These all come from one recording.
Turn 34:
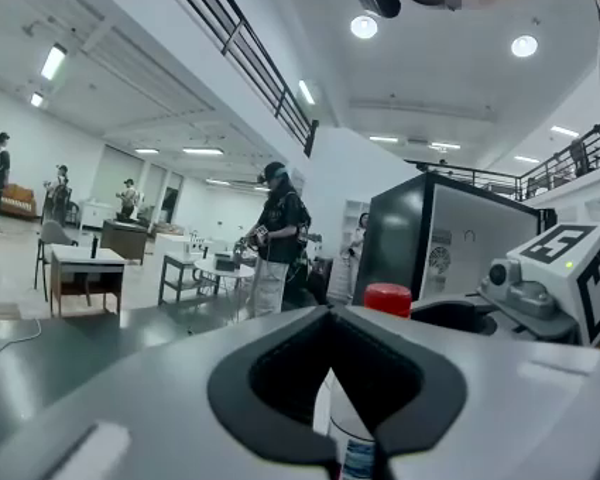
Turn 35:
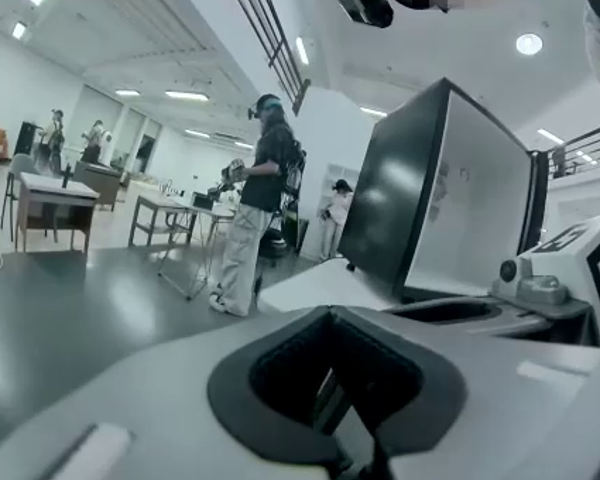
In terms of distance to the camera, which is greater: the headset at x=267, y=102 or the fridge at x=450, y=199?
headset

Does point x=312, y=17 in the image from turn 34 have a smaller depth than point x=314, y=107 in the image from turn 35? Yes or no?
yes

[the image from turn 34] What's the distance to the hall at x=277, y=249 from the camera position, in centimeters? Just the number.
187

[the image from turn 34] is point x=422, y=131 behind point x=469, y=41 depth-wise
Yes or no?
yes

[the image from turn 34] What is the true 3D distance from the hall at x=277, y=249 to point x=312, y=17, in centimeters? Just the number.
476

